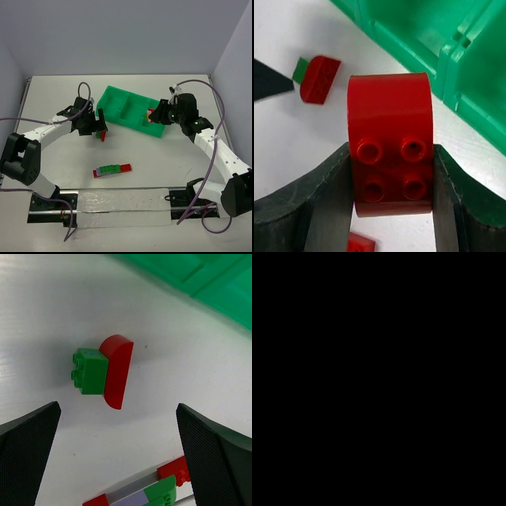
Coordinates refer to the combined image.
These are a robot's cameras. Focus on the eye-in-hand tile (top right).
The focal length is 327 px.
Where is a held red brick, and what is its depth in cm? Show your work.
Position in the image: (389, 112)
Opposite edges: (387, 74), (394, 214)
Apparent size = √((394 − 387)² + (214 − 74)²) = 140 px
Real size ≈ 5.9 cm
Depth = focal length × real size / apparent size = 327 × 5.9 / 140 = 13.8 cm
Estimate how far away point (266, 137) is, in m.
0.471
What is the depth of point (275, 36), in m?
0.474
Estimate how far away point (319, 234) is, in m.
0.085
